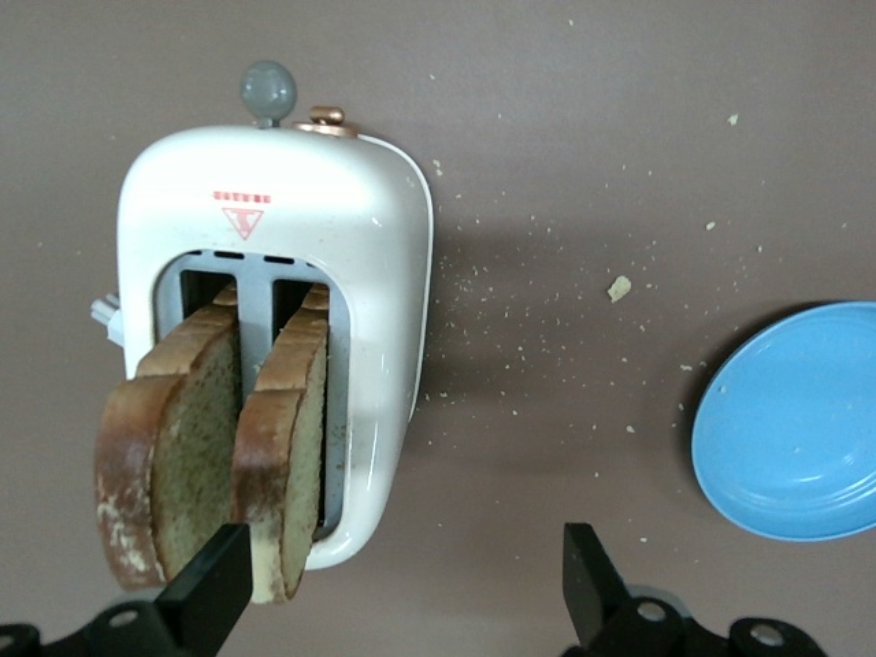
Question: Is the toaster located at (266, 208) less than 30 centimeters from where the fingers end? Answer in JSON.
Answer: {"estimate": true}

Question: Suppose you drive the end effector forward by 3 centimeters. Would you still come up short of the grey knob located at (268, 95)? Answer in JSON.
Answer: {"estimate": true}

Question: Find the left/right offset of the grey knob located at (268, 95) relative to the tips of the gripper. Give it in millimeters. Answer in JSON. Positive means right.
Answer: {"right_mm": -63}

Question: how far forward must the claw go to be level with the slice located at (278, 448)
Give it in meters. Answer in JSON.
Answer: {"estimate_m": 0.02}

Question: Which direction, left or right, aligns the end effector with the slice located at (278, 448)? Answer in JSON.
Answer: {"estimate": "left"}

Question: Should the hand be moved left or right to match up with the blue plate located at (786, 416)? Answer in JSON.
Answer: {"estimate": "right"}

